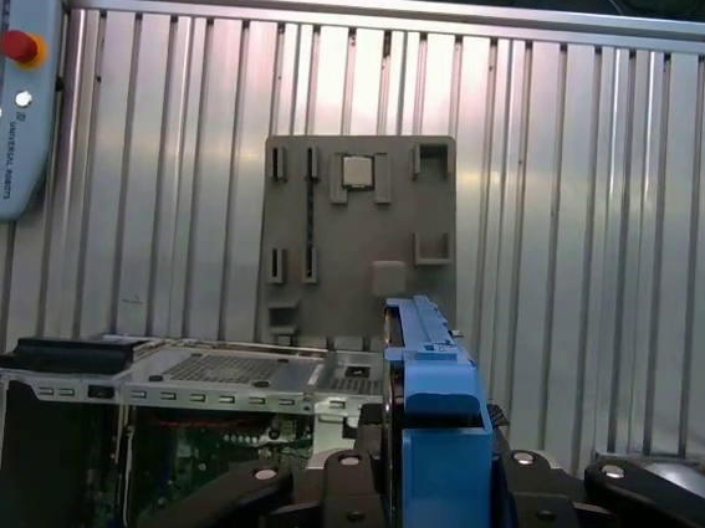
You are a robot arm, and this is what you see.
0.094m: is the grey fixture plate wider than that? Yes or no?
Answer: Yes.
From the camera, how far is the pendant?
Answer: About 0.500m.
